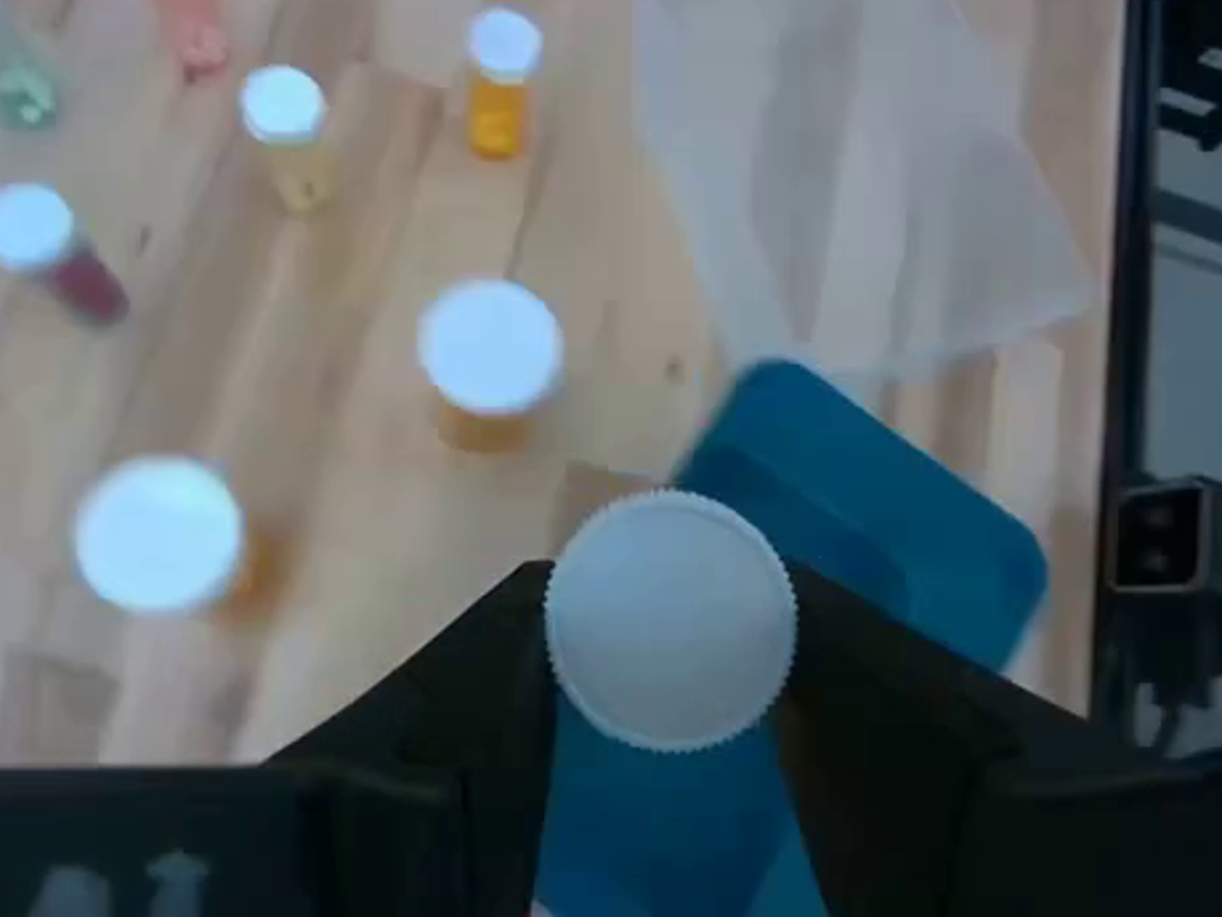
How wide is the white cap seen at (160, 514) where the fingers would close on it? about 1.8 in
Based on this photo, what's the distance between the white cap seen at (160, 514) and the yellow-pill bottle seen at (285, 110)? about 5.6 in
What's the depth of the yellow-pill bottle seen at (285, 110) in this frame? about 11.4 in
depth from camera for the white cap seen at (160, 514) about 9.7 in
